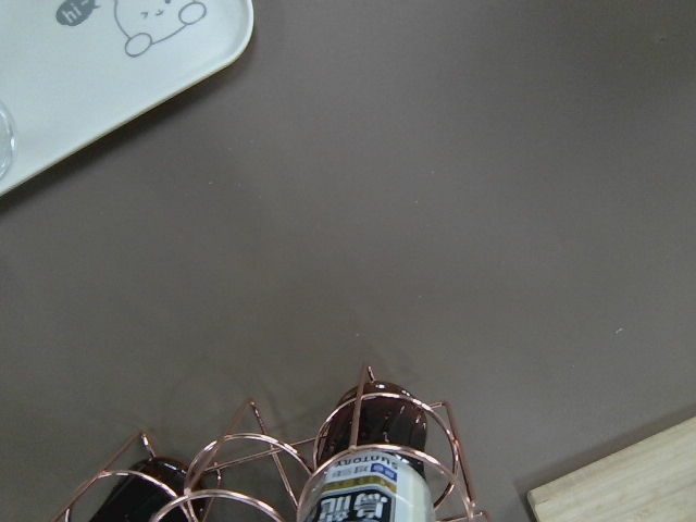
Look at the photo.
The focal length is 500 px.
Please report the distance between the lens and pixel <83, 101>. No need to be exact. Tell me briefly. Roughly 328mm.
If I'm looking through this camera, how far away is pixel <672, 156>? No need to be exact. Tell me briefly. Estimated at 345mm.
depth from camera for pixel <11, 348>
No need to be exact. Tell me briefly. I'd estimate 355mm.
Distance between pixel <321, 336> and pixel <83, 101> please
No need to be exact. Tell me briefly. Looks like 223mm.
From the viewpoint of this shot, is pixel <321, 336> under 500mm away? yes
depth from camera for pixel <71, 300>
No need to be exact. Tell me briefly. The depth is 351mm.
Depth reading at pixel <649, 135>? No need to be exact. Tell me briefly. Approximately 342mm.
